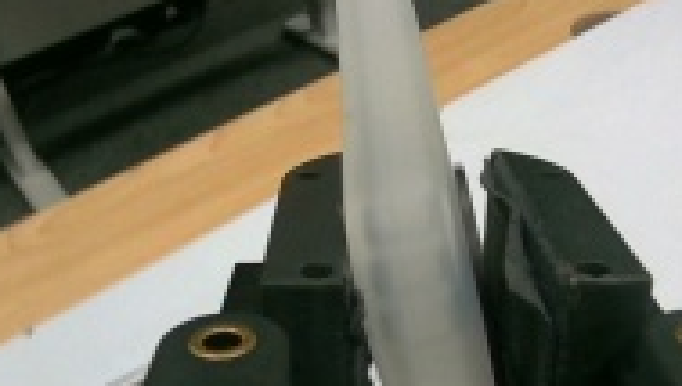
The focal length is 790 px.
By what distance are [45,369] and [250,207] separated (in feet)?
0.399

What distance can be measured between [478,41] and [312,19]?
144.2 centimetres

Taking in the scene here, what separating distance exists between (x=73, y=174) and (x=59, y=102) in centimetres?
34.0

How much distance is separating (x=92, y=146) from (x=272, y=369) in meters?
1.719

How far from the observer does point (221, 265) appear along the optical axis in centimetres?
30.0

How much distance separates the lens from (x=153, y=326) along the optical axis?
0.278 meters

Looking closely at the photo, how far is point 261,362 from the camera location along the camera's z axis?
72mm

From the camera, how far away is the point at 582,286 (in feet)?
0.253

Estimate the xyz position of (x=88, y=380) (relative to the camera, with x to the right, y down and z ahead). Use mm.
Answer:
(-84, 63, 262)

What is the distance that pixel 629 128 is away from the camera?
340mm

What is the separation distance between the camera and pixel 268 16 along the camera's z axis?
212.8 centimetres

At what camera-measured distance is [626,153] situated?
325 millimetres

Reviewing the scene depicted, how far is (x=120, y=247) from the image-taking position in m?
0.349

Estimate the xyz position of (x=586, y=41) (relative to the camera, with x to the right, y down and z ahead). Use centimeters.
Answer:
(12.8, -7.8, 40.7)

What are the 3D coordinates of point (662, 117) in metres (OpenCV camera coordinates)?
(0.142, -0.033, 0.343)

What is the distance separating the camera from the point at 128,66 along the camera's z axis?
6.536 ft
